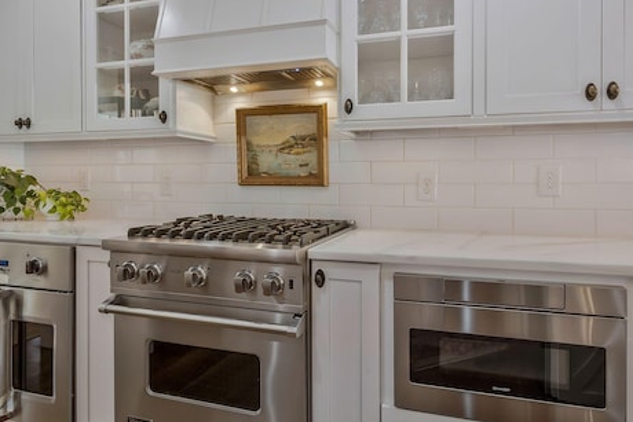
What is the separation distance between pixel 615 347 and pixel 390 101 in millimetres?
1117

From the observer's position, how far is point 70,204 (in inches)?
99.6

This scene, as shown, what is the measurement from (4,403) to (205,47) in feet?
5.95

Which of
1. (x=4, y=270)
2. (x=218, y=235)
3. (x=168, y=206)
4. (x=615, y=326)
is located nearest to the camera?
(x=615, y=326)

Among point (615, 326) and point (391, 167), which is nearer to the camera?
point (615, 326)

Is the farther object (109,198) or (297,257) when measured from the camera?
(109,198)

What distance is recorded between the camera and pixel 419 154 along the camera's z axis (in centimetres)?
209

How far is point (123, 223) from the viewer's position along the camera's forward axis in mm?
2501

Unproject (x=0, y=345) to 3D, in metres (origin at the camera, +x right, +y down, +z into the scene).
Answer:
(-1.40, 0.60, 2.09)

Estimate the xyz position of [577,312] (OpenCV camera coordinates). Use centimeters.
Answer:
(76, 29, 136)

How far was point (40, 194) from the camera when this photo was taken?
2.58 meters

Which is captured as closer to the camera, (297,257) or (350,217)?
(297,257)

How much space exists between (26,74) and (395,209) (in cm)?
207

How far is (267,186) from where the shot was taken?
2.35m

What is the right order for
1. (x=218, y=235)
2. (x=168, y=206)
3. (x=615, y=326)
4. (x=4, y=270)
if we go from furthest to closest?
1. (x=168, y=206)
2. (x=4, y=270)
3. (x=218, y=235)
4. (x=615, y=326)

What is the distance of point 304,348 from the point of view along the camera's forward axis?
161cm

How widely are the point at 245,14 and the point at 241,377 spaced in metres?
1.43

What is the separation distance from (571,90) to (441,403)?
1152 millimetres

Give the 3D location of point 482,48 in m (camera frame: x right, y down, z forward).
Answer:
(0.61, -0.60, 1.67)

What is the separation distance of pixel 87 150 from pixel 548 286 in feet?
8.23

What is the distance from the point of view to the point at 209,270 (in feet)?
5.49

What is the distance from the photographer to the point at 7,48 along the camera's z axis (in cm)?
247

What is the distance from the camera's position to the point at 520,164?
76.8 inches
